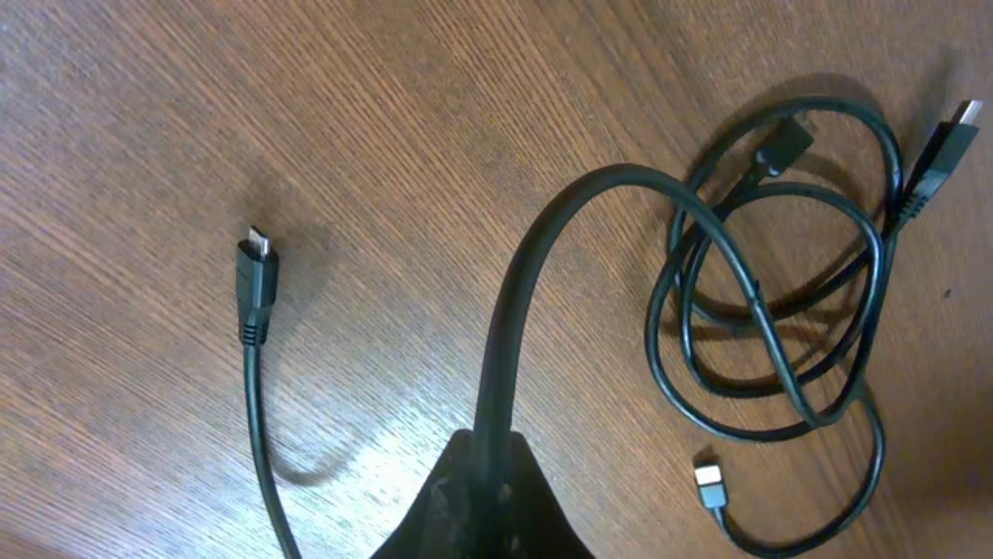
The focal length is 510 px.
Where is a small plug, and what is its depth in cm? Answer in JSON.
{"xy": [256, 253], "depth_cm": 17.6}
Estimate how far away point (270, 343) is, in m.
0.19
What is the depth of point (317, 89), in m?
0.17
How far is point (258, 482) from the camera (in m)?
0.21
